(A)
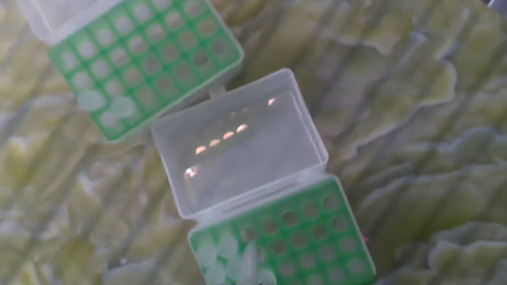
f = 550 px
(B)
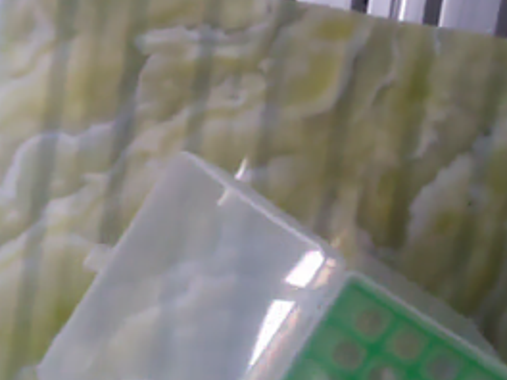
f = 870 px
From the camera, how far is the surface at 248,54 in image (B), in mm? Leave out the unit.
476
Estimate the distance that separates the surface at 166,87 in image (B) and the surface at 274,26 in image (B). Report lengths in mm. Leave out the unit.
68
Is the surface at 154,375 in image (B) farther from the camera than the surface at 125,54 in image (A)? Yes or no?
Yes.
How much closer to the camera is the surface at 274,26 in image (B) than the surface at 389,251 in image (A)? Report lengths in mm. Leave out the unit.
75
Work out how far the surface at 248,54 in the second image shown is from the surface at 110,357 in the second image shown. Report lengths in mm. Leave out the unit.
186
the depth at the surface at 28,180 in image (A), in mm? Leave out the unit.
551
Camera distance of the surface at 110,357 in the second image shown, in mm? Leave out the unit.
496
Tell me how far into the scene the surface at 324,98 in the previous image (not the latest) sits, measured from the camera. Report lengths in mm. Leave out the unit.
541
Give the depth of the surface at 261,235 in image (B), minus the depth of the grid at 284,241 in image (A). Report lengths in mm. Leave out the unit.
63
